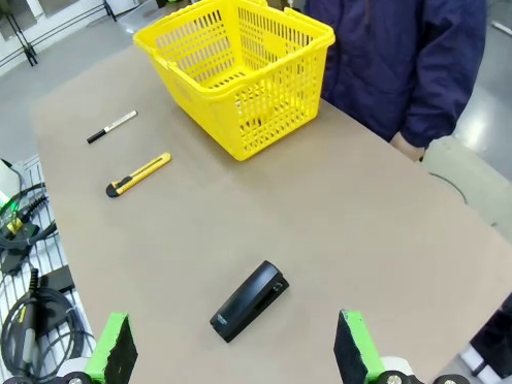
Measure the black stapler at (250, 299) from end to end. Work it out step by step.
True size ~ 11.3 cm
Edges: (218, 332), (279, 270)
Size in pixels = sqrt((279 - 218)**2 + (332 - 270)**2) = 87 px
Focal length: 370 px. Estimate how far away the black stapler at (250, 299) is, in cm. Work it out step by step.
Depth = focal length * true size / size in pixels = 370 * 11.3 / 87 = 48.1 cm
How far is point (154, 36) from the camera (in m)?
0.730
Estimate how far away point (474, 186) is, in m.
1.545
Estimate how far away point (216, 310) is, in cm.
51.6
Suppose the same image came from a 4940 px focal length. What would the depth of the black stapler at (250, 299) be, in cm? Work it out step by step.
Depth = focal length * true size / size in pixels = 4940 * 11.3 / 87 = 641.6 cm
